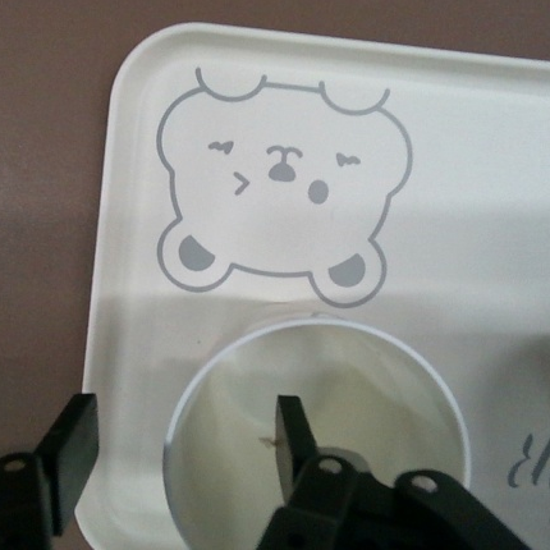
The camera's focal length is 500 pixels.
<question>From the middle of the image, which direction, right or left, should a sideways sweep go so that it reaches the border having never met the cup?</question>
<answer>left</answer>
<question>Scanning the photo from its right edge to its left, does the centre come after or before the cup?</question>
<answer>after</answer>
